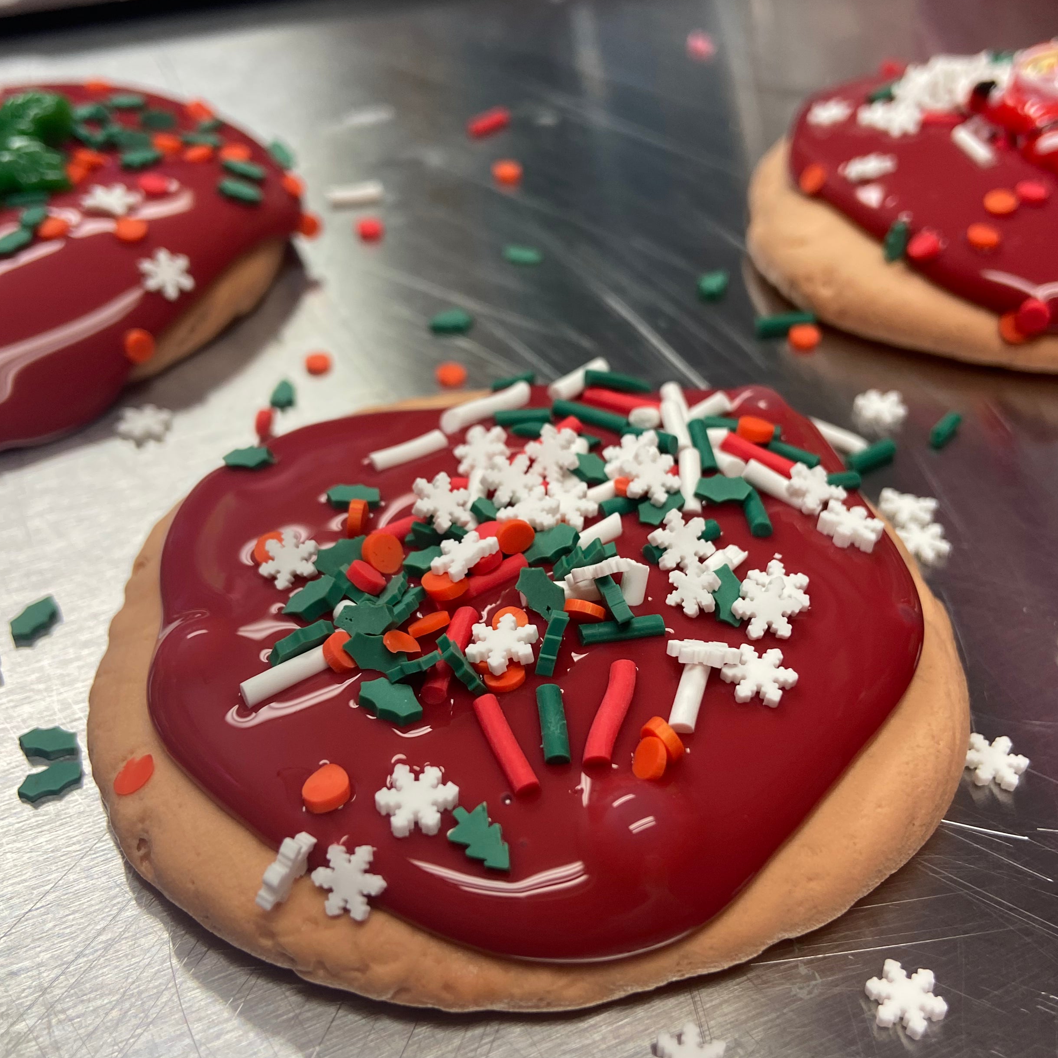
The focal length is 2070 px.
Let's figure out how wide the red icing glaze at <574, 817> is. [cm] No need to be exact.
Around 5 cm across.

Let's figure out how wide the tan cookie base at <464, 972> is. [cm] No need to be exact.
Around 6 cm across.

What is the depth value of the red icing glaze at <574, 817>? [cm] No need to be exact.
The camera is 15 cm from the red icing glaze at <574, 817>.

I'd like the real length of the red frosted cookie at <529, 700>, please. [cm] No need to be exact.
Approximately 7 cm.

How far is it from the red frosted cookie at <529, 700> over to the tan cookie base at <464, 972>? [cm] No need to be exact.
Straight line: 2 cm.

